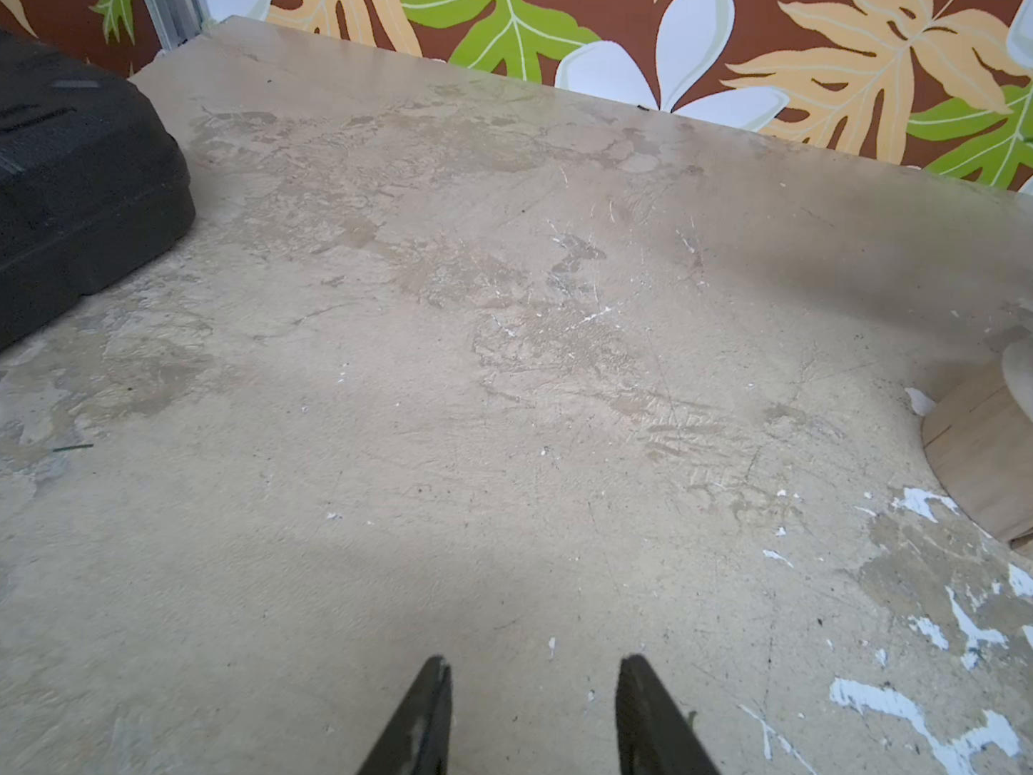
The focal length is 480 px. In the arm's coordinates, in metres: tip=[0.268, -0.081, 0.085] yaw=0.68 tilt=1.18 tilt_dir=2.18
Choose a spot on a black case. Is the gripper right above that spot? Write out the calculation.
Black case: pixel (21, 184)
Going straight down, the gripper lands at: (496, 746)
Gap right in the image ≈ -0.199 m
Gap up in the image ≈ 0.162 m
Image right, in the arm's axes = (cos(yaw), sin(yaw)) = (cos(0.68), sin(0.68)) = (0.778, 0.629)
Image up, in the arm's axes = (-sin(yaw), cos(yaw)) = (-0.629, 0.778)
Move = gap right * image right + gap up * image up = -0.199 * (0.778, 0.629) + 0.162 * (-0.629, 0.778) = (-0.257, 0.001) m
New position = tip + move = (0.268, -0.081) + (-0.257, 0.001) = (0.011, -0.080) m
Length of the move = sqrt((-0.257)^2 + 0.001^2) = 0.257 m
Lined up (within 0.02 m)? 0.257 >= 0.02, so no
